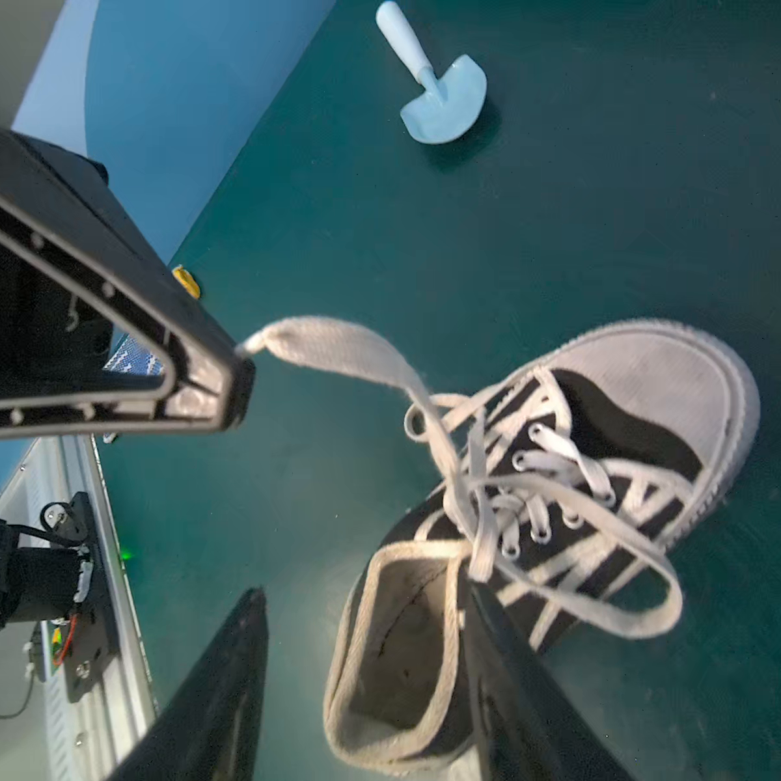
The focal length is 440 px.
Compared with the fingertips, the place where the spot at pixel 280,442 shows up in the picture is higher.
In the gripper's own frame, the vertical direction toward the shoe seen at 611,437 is down.
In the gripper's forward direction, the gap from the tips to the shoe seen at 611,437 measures 0.100 m.
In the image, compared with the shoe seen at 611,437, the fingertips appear lower.
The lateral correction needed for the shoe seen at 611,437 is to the right.
